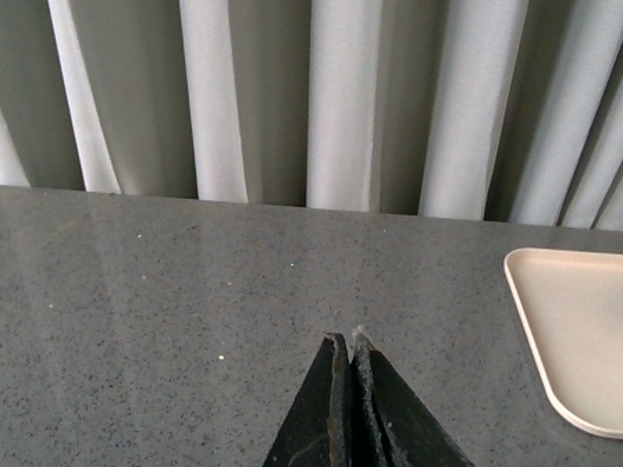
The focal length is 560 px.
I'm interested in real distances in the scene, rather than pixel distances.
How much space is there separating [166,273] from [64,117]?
0.261 meters

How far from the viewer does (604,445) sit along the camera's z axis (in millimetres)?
379

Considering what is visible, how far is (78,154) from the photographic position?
26.73 inches

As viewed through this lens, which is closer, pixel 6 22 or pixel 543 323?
pixel 543 323

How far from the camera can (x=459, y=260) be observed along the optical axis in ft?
1.857

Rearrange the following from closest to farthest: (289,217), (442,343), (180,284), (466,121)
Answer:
1. (442,343)
2. (180,284)
3. (466,121)
4. (289,217)

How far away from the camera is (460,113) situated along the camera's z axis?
55.9 cm

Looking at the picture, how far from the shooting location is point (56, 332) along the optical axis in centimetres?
45.0

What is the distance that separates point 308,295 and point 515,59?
29.0cm

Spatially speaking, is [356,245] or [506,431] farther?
[356,245]

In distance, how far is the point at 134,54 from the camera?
0.578m

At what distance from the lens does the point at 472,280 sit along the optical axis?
1.758 ft

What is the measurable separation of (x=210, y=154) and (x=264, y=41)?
5.43 inches

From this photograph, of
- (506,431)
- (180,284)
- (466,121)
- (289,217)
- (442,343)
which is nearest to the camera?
(506,431)

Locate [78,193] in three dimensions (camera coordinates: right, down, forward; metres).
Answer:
(-0.281, -0.048, 0.658)

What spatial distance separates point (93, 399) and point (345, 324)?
206 mm

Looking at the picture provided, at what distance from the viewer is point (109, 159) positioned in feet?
2.033

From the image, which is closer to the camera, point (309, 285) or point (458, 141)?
point (309, 285)

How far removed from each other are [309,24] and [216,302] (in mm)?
294

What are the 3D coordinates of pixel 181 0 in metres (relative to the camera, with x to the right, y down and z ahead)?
(-0.123, -0.221, 0.520)

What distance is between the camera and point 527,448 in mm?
374

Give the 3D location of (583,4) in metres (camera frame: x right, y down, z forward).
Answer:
(0.243, -0.205, 0.501)

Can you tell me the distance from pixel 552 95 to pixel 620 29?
83mm
